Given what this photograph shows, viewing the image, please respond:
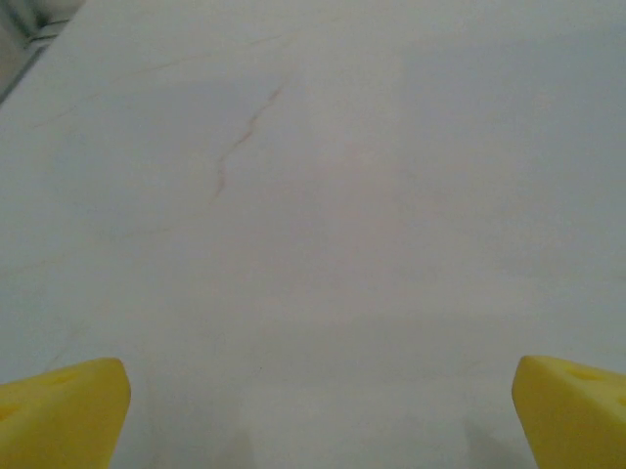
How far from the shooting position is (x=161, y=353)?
14.7 centimetres

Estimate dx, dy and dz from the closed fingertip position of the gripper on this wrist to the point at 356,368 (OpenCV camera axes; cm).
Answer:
(1.3, 1.2, 3.9)

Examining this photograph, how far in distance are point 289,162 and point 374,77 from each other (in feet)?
0.265

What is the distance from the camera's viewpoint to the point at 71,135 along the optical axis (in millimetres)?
241

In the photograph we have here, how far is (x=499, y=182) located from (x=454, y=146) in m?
0.030

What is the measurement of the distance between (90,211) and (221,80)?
118 mm

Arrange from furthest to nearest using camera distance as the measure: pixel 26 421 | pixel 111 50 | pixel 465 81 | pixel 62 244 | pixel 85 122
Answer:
pixel 111 50, pixel 85 122, pixel 465 81, pixel 62 244, pixel 26 421

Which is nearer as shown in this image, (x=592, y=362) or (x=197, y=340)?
(x=592, y=362)

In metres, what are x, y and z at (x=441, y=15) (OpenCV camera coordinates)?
(0.087, -0.148, 0.258)

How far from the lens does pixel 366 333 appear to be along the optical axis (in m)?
0.139

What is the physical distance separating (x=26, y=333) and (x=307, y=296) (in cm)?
12.0

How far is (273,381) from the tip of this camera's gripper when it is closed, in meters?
0.047

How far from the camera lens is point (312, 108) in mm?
220

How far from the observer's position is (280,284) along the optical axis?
15.7 cm

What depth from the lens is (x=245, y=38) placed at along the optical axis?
28.0 cm

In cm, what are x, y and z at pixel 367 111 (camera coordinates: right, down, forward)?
(3.0, -6.7, 21.1)

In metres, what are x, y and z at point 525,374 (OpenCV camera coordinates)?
(0.050, 0.033, 0.089)

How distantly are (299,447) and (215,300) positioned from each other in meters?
0.065

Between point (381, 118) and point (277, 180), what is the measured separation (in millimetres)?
67

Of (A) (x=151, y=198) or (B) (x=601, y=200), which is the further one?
(A) (x=151, y=198)

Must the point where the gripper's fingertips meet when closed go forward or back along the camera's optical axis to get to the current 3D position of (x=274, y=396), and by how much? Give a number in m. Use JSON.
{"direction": "forward", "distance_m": 0.038}

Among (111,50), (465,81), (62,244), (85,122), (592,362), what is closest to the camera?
(592,362)

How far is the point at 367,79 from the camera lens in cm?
22.9

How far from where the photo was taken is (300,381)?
133 mm

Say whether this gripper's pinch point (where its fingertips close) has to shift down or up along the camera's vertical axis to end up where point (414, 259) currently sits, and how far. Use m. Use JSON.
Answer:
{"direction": "up", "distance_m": 0.025}

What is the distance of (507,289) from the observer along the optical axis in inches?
5.54

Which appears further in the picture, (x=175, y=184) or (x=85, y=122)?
(x=85, y=122)
